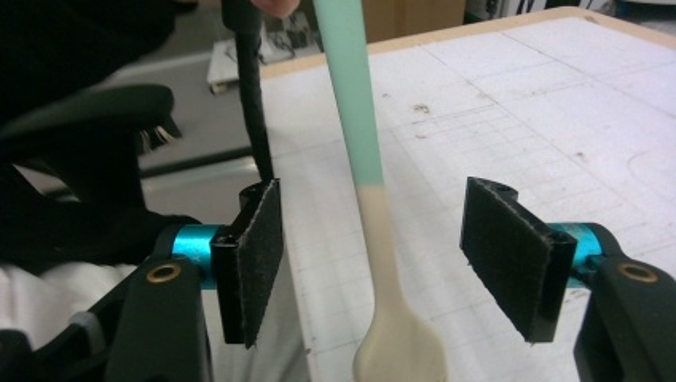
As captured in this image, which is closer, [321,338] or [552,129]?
[321,338]

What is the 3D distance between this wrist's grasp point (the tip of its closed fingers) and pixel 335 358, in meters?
0.118

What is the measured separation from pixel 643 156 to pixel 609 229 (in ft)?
0.334

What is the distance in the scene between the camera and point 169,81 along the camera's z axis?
2.302m

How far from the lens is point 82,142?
1.158 ft

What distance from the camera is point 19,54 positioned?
9.88 inches

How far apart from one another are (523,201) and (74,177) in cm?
44.7

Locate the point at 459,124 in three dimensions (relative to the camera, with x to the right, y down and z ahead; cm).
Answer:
(12.4, -6.6, 35.0)

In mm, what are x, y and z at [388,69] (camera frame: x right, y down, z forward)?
(68, -165, 470)

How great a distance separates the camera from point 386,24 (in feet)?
5.993

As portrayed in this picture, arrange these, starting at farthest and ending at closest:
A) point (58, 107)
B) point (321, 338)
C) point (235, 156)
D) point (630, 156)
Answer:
1. point (235, 156)
2. point (58, 107)
3. point (630, 156)
4. point (321, 338)

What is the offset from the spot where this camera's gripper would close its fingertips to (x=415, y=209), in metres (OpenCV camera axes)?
(0.051, 0.008, 0.157)

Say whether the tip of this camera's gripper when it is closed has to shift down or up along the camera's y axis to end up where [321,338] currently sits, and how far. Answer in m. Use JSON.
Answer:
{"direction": "down", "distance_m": 0.079}

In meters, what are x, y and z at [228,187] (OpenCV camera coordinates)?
(-0.436, -0.014, 1.386)

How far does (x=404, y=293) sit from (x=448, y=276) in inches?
1.26

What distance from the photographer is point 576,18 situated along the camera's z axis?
1.766 feet

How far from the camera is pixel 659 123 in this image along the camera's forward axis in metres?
0.317

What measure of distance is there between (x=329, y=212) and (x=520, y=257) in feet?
0.670

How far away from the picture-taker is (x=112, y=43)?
0.861 ft

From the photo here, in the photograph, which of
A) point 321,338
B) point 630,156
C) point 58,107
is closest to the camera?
point 321,338

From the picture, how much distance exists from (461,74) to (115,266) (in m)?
0.442

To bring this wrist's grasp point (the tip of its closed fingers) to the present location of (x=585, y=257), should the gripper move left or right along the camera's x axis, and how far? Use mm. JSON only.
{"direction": "right", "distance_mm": 45}

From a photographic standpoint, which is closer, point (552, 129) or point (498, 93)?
point (552, 129)

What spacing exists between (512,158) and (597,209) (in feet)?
0.249

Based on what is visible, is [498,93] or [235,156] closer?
[498,93]

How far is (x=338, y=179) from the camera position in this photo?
30.7 centimetres

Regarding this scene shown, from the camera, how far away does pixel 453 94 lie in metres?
0.398
